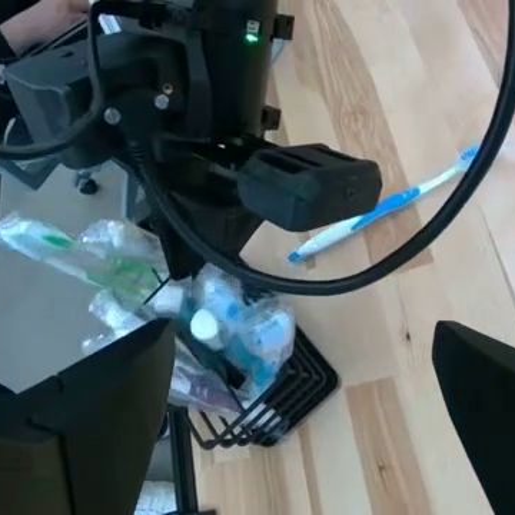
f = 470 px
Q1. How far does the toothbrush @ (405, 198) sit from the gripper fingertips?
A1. 287 millimetres

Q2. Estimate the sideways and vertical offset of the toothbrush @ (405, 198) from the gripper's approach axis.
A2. 103 millimetres to the right and 28 millimetres down

